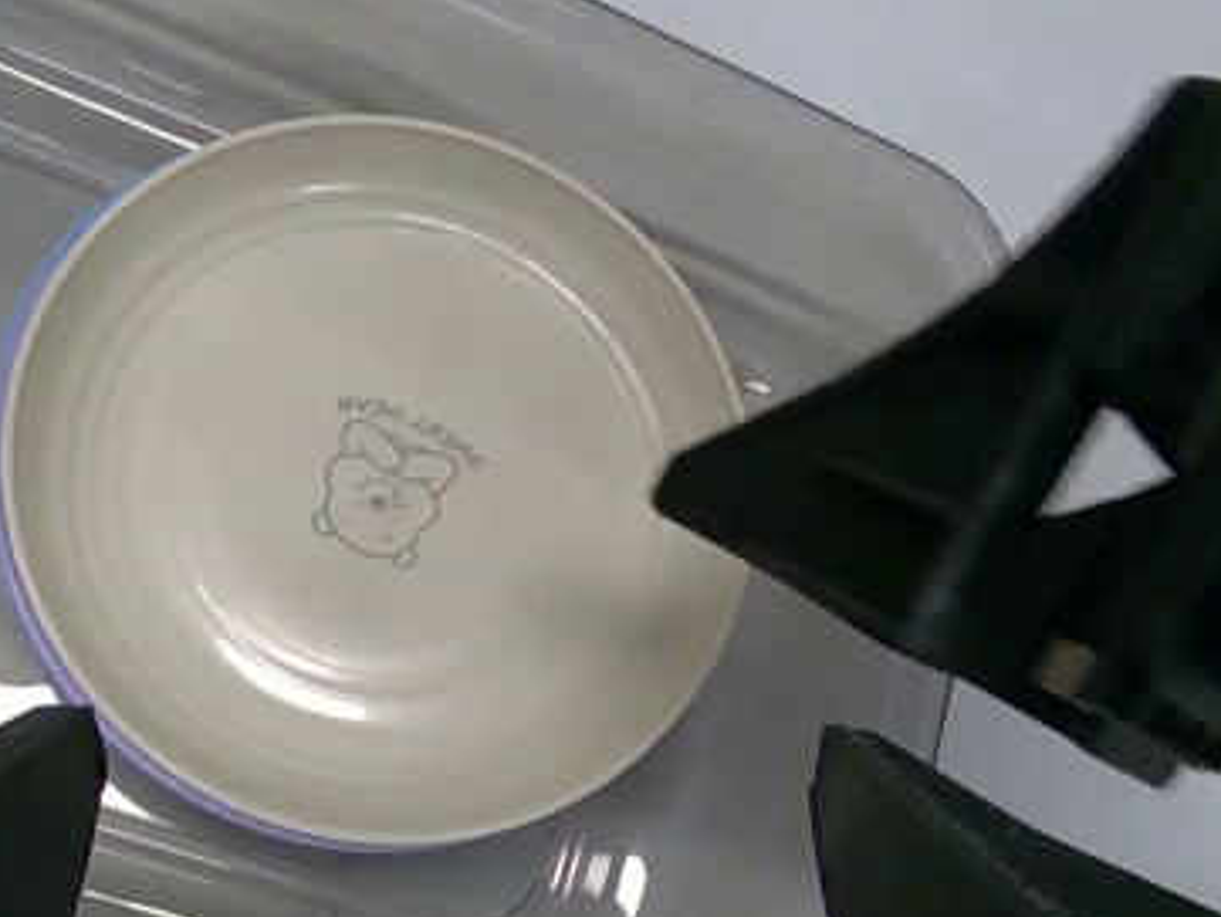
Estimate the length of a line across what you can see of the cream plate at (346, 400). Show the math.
Physical span ≈ 18.7 cm
Edges: (349, 118), (377, 849)
Span in the image = √((377 - 349)² + (849 - 118)²) = 732 px
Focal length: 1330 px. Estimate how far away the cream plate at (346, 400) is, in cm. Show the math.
Distance from the camera = focal length · physical span / span in the image = 1330 · 18.7 / 732 = 34.0 cm
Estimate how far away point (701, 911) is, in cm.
41.4
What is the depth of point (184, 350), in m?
0.336
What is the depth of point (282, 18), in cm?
41.5
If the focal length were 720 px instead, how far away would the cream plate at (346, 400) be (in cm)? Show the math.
Distance from the camera = focal length · physical span / span in the image = 720 · 18.7 / 732 = 18.4 cm
